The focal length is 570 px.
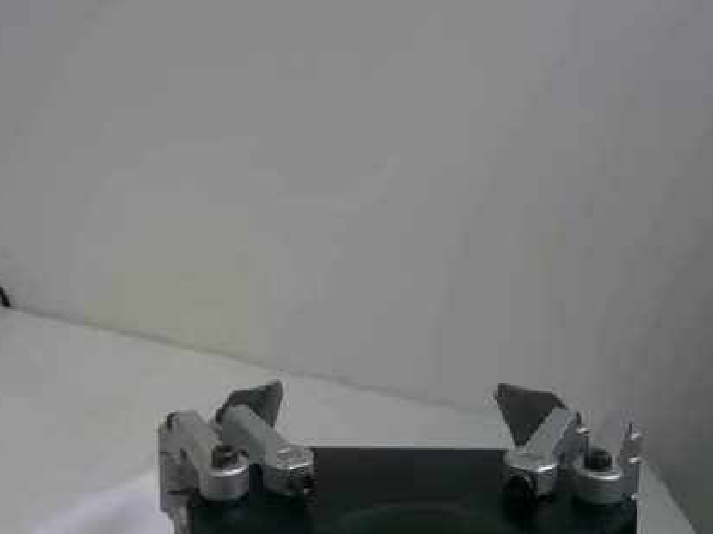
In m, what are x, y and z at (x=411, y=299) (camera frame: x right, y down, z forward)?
(0.052, 0.031, 0.535)

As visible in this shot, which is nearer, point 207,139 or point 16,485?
point 16,485

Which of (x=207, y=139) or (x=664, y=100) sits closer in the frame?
(x=664, y=100)

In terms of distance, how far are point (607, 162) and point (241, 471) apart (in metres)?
0.442

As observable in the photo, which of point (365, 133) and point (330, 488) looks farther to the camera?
point (365, 133)

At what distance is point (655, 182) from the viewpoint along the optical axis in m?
0.481

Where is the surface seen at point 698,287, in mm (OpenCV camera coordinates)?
(302, 18, 495)

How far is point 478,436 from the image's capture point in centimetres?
49.1

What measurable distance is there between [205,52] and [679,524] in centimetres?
54.9

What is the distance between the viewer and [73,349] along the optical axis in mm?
525

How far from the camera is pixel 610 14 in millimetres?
460

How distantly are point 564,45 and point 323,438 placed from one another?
1.231 feet

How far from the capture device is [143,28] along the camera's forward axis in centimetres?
52.5

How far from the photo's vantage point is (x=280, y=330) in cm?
56.1

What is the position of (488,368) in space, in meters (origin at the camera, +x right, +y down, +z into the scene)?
(0.126, 0.096, 0.539)

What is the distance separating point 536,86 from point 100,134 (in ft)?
1.334

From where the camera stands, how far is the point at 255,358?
1.867ft

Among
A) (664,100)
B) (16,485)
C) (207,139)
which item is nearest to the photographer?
(16,485)

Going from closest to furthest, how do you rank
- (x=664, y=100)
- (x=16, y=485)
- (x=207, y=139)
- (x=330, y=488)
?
(x=330, y=488) → (x=16, y=485) → (x=664, y=100) → (x=207, y=139)

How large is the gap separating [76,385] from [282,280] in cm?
19.7

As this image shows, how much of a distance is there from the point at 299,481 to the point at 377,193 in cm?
39.5

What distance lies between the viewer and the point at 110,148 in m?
0.551

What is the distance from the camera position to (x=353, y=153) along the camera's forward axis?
51.5 centimetres
